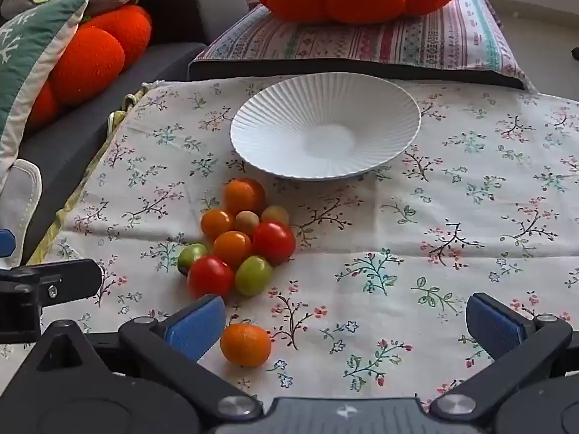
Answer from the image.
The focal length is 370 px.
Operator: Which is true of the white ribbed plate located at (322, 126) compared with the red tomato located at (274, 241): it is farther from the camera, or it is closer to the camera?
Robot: Farther
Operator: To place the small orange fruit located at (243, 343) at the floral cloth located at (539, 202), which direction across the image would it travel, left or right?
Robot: Right
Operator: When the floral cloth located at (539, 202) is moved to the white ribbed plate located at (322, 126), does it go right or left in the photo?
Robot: Left
